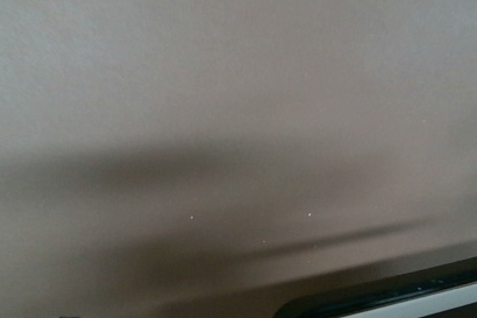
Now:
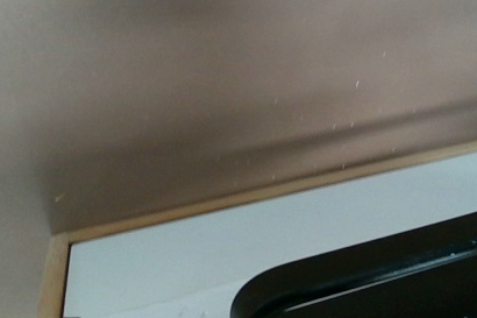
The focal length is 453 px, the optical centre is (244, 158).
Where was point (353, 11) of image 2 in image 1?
[340, 255]
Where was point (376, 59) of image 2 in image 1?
hidden
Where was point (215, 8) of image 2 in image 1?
[247, 256]
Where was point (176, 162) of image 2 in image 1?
out of view
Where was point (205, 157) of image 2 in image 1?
out of view
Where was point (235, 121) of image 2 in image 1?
out of view
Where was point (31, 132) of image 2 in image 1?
out of view
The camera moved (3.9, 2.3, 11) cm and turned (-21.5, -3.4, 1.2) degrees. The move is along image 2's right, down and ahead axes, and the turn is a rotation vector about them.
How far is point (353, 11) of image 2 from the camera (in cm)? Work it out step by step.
In image 1: (340, 255)
Lens distortion: small
Without the rotation = (340, 255) rotated by (21.5, 3.4, -1.2) degrees = (368, 81)
Disparity in y = 81 - 11 = 70 px
Pixels from centre = 81 - 158 = -77 px
Depth = (focal length · move down - pixels from centre · move ahead) / disparity = (453 · 2.3 - (-77) · 11) / 70 = (1041.9 - (-847)) / 70 = 1888.9 / 70 = 27.0 cm
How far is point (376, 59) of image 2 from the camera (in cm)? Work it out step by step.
In image 1: hidden, so can't triangulate
Depth by eye ≈ 28.7 cm
